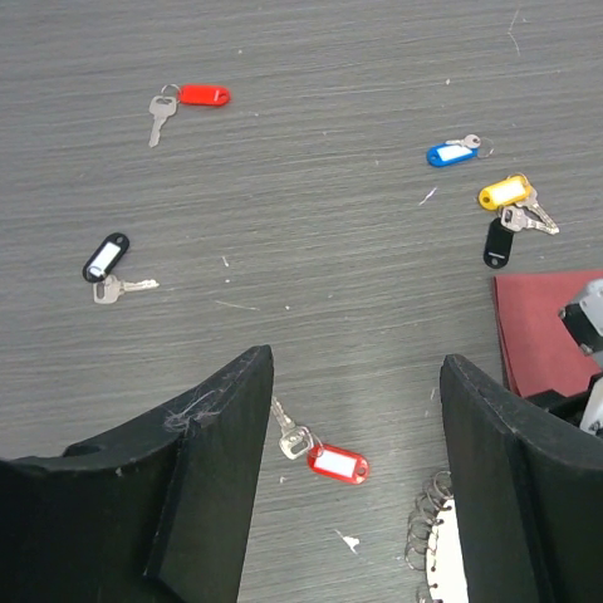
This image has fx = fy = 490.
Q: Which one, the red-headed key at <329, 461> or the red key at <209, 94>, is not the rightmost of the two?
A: The red key.
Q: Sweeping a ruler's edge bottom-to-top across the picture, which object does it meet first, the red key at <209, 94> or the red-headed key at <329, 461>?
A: The red-headed key.
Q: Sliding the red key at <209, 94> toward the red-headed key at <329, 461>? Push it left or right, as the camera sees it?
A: Right.
